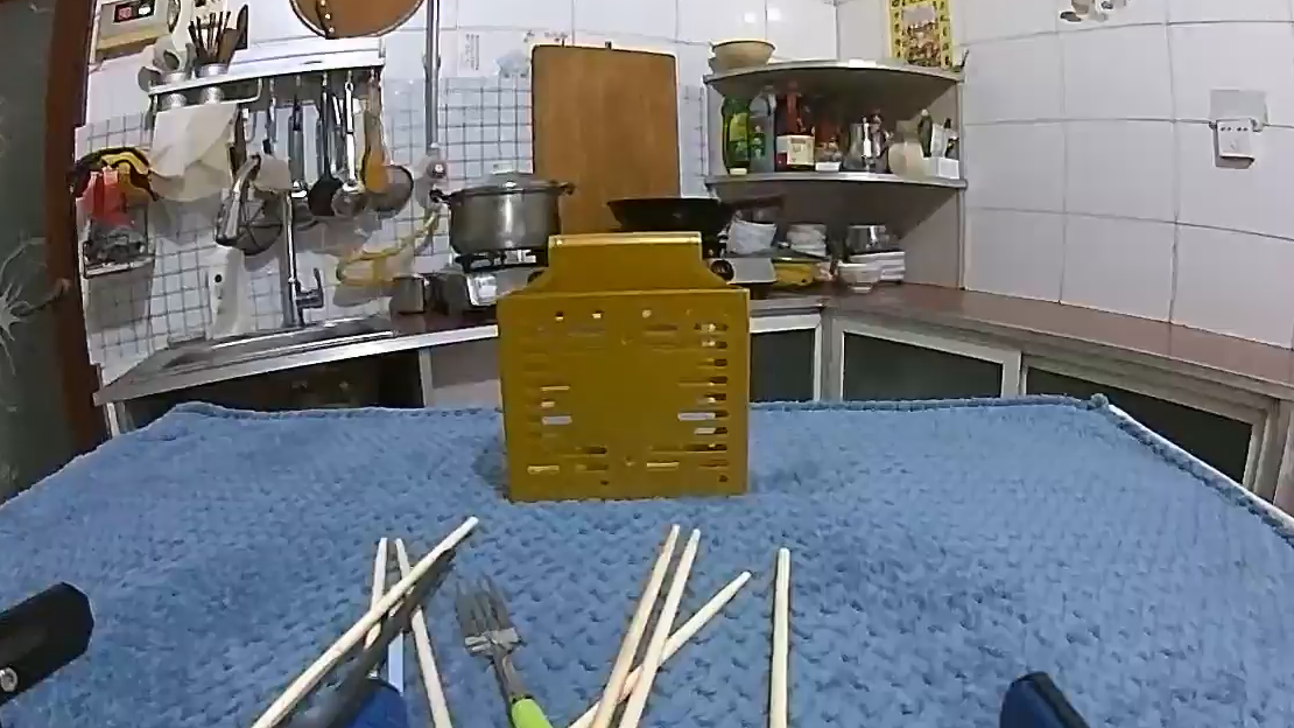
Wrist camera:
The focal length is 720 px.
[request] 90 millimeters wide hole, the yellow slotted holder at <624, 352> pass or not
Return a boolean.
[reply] false
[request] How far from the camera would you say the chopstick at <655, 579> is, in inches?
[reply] 12.8 inches
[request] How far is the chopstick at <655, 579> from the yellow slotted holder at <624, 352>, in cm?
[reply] 15.7 centimeters
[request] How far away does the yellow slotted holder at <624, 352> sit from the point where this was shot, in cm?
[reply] 42.4 centimeters
